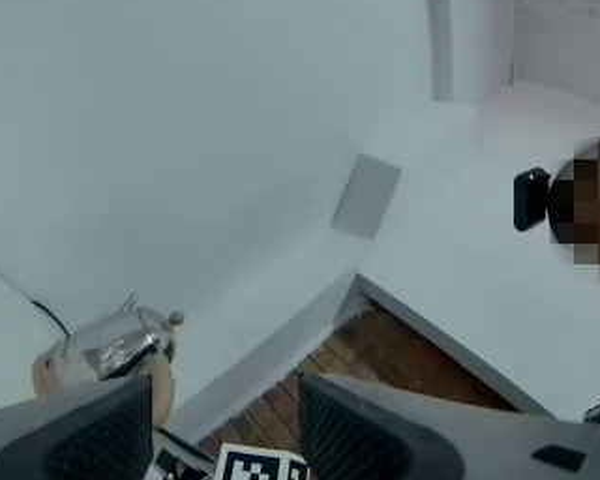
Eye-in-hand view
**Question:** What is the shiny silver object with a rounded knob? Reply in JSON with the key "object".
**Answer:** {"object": "kettle"}

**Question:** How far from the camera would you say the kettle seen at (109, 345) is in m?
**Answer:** 0.319

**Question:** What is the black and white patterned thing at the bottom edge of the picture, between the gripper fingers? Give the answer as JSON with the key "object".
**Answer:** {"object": "square printed marker"}

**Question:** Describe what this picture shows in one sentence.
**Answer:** A gripper's two dark-padded fingers are in front of a shiny metal kettle, with pale walls and surfaces around a patch of brown wooden floor.

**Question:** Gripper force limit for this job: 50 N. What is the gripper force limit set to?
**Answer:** 50 N

